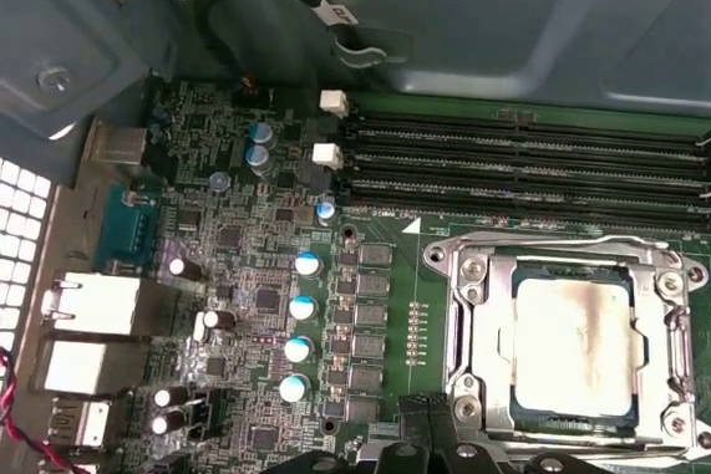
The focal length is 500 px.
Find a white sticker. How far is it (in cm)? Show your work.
Location: (333, 14)
Opposite edges: (321, 1), (344, 24)
Apparent size = √((344 − 321)² + (24 − 1)²) = 33 px
Physical size ≈ 1.0 cm
Depth = focal length × physical size / apparent size = 500 × 1.0 / 33 = 15.2 cm
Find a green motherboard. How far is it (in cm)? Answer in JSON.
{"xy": [247, 229], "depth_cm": 17.9}
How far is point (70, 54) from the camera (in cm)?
11.8
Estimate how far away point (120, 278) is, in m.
0.145
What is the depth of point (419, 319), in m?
0.172
